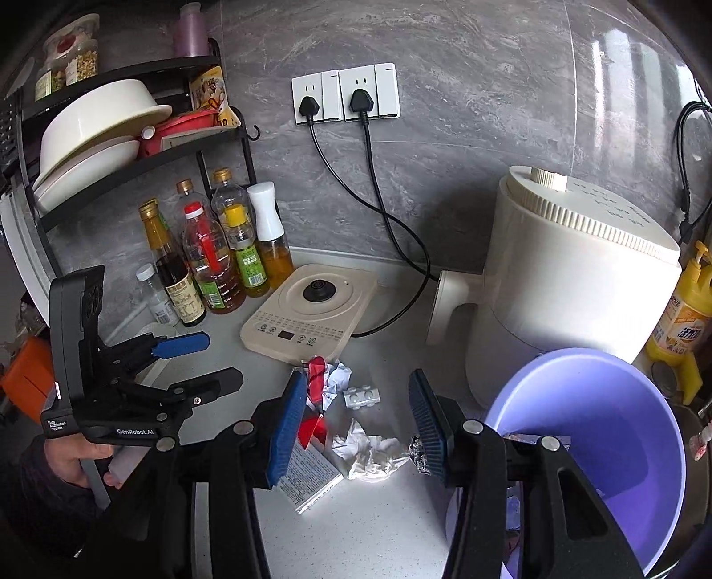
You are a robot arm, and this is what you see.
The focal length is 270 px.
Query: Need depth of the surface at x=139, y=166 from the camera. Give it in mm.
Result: 245 millimeters.
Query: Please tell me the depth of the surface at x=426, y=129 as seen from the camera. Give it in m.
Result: 0.325 meters.
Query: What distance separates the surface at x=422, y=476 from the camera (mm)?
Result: 248 millimeters.
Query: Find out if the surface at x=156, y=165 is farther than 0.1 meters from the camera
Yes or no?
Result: Yes.
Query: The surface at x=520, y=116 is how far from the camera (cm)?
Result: 25.3 centimeters.
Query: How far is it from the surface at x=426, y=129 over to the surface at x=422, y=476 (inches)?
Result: 17.5 inches.
